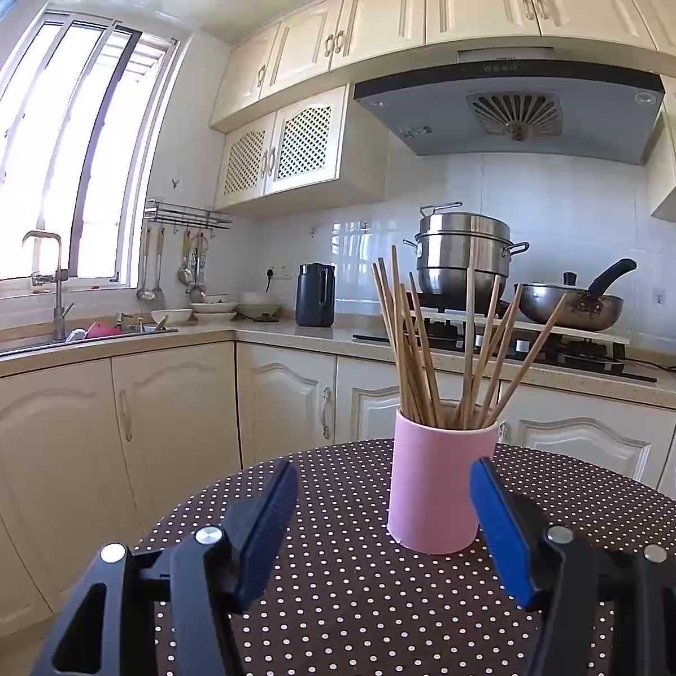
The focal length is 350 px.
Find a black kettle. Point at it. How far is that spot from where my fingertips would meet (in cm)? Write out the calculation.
Where the fingertips would meet: pixel (381, 468), depth ≈ 13.1 cm
Black kettle: pixel (314, 309), depth ≈ 121.8 cm
Forward = object depth - fingertip depth = 121.8 - 13.1 = 108.7 cm
Right of the fingertips ≈ -24.1 cm
Down from the fingertips ≈ -27.8 cm
Straight-line distance = √(forward² + right² + down²) = √(108.7² + (-24.1)² + (-27.8)²) = 114.8 cm
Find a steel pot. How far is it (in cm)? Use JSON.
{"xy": [591, 309], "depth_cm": 71.5}
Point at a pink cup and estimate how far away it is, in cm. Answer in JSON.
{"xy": [430, 508], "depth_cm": 24.7}
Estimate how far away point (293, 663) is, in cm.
14.3
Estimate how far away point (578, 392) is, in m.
0.620
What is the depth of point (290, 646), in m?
0.156
